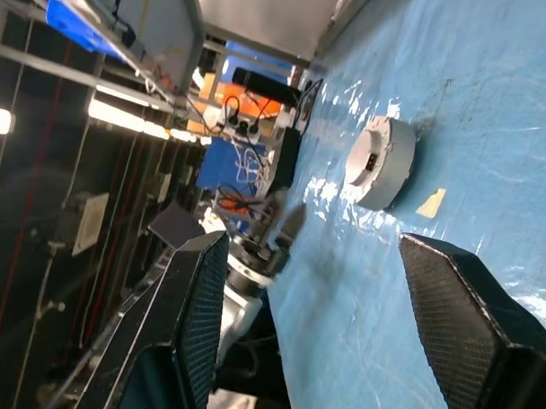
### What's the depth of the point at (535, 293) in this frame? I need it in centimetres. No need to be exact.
Approx. 16 centimetres.

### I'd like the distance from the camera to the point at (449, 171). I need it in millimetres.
Approx. 262 millimetres.

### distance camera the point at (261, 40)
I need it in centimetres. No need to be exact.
Approx. 105 centimetres.

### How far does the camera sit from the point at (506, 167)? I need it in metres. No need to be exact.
Approx. 0.21 metres.

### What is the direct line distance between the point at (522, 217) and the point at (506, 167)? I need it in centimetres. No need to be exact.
Approx. 4 centimetres.

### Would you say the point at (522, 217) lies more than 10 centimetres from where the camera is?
Yes.

